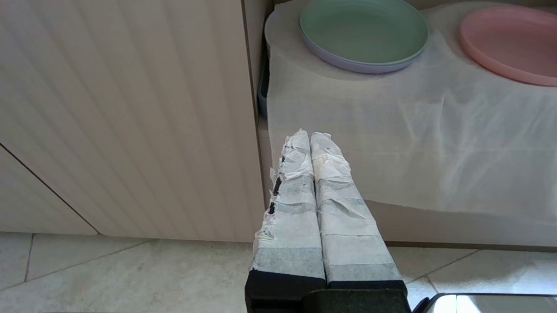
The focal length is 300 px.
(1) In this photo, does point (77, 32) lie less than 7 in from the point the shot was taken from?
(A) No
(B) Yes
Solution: A
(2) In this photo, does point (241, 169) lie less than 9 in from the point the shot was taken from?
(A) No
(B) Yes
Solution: A
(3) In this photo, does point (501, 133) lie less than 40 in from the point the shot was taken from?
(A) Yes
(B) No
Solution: A
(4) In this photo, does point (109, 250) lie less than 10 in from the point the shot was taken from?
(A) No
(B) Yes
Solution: A
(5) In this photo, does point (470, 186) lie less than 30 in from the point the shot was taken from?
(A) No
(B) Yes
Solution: B
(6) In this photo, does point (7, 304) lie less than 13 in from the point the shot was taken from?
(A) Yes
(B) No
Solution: B
